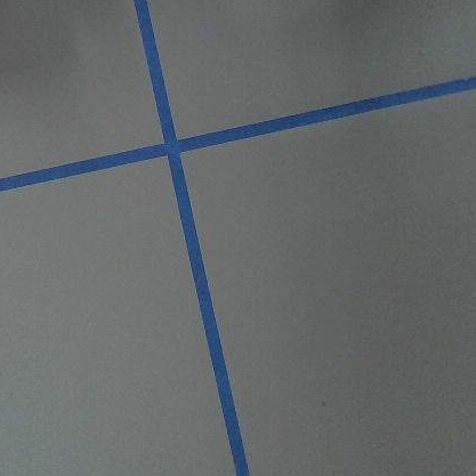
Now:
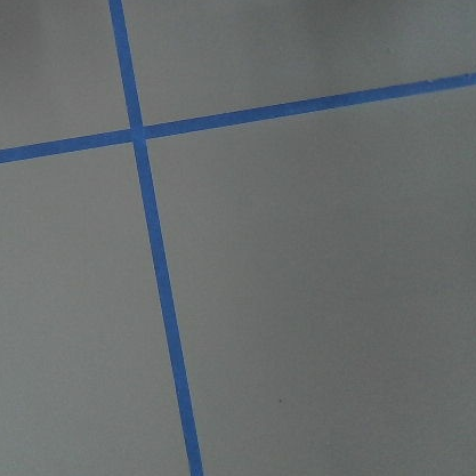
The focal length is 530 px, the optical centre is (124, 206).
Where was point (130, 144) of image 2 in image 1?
[165, 158]
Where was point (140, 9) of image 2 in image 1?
[170, 28]
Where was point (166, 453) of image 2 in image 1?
[212, 455]
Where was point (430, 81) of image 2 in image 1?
[466, 79]
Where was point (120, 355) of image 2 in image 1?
[164, 360]
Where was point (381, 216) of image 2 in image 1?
[420, 217]
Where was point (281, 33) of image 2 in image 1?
[309, 42]
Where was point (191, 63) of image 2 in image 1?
[221, 76]
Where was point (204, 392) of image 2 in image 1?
[248, 395]
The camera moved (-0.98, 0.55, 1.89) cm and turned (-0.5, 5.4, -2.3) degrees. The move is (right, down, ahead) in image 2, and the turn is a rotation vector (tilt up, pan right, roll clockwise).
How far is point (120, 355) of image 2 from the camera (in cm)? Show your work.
Match in image 1: (164, 360)
Lens distortion: small
With the camera's turn undone = (164, 360) rotated by (0.5, -5.4, 2.3) degrees = (108, 355)
Disparity in x = 108 - 120 = -12 px
Pixels from centre = 108 - 124 = -16 px
Depth = (focal length · move right - pixels from centre · move ahead) / disparity = (530 · (-0.98) - (-16) · 1.89) / (-12) = (-519.4 - (-30.24)) / (-12) = -489.16 / (-12) = 40.8 cm
